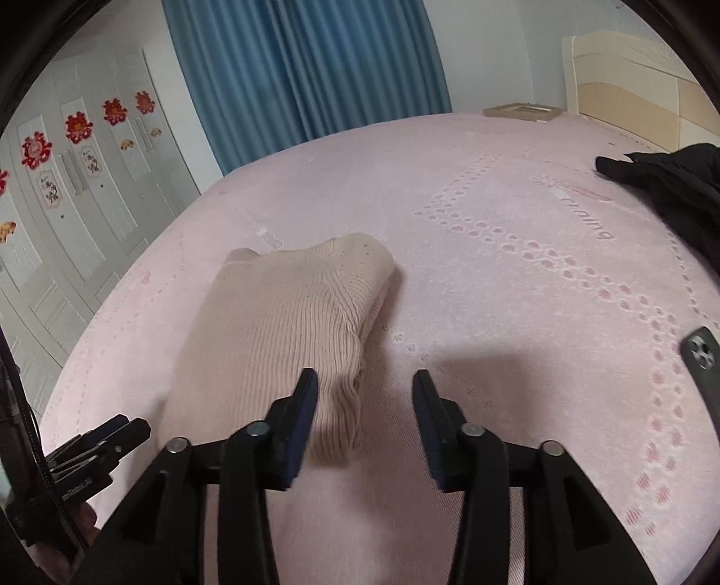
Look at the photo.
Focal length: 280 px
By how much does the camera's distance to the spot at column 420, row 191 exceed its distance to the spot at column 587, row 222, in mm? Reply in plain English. The additional distance from the camera to the spot at column 420, row 191, beyond the spot at column 587, row 222, is 163 millimeters.
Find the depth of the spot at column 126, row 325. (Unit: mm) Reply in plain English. The image puts the spot at column 126, row 325 at a depth of 410 millimeters.
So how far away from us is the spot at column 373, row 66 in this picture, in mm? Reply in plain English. The spot at column 373, row 66 has a depth from the camera of 1373 millimeters.
